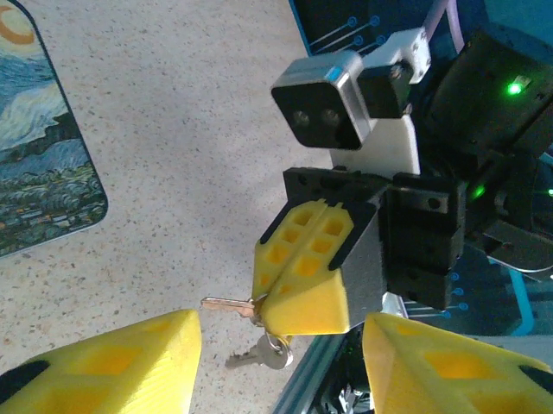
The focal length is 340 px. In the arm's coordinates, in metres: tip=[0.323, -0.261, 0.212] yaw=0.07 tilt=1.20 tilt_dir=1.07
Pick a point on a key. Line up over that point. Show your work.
Key: pixel (244, 308)
Going straight down, the gripper lands at: (16, 342)
Gap right in the picture ≈ 0.030 m
Gap up in the picture ≈ 0.012 m
Picture right, in the arm's axes = (cos(yaw), sin(yaw)) = (cos(0.07), sin(0.07)) = (0.998, 0.070)
Picture up, in the arm's axes = (-sin(yaw), cos(yaw)) = (-0.070, 0.998)
Move = gap right * picture right + gap up * picture up = 0.030 * (0.998, 0.070) + 0.012 * (-0.070, 0.998) = (0.029, 0.014) m
Target = tip + move = (0.323, -0.261) + (0.029, 0.014) = (0.352, -0.247) m
Length of the move = sqrt(0.029^2 + 0.014^2) = 0.032 m
Lined up already (within 0.02 m)? 0.032 >= 0.02, so no
